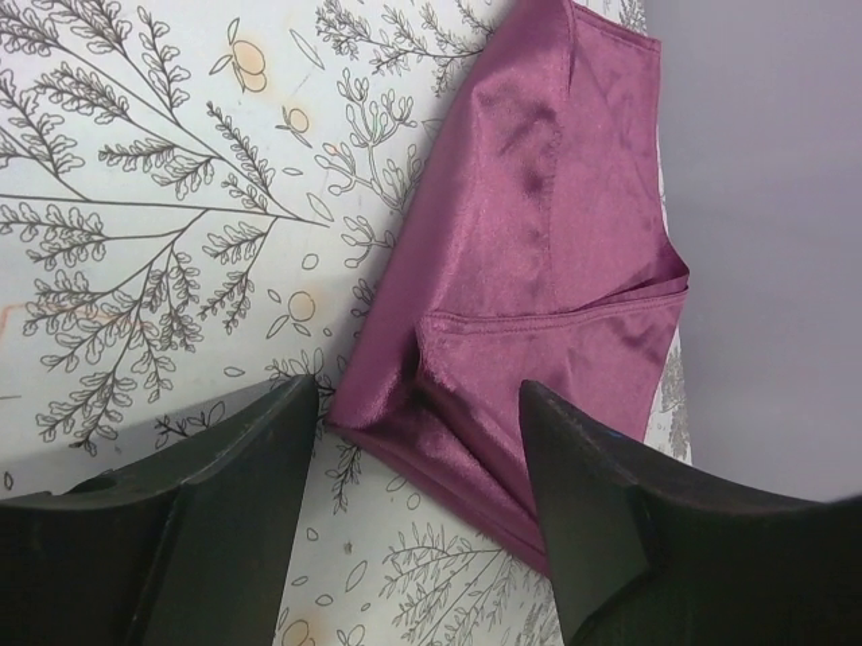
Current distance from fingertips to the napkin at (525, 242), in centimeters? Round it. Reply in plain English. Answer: Distance from the claw tips to the napkin at (525, 242) is estimated at 12 cm.
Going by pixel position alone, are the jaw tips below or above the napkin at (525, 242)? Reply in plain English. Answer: The jaw tips appear below the napkin at (525, 242) in the picture.
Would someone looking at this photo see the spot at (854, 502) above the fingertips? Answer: No.
